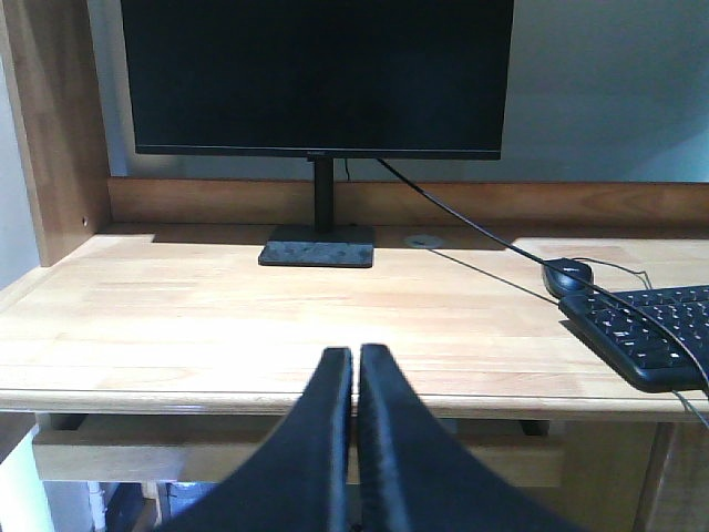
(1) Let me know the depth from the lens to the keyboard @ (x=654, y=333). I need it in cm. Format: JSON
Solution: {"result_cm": 59.3}
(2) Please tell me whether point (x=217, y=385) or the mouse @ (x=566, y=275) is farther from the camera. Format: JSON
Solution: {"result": "mouse @ (x=566, y=275)"}
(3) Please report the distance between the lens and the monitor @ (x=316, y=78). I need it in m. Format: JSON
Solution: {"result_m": 0.803}
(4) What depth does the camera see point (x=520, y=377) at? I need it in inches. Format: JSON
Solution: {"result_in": 21.9}
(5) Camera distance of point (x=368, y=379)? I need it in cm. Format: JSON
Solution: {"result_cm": 9.9}
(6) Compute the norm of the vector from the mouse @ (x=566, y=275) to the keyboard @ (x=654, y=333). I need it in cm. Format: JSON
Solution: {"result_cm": 14.6}
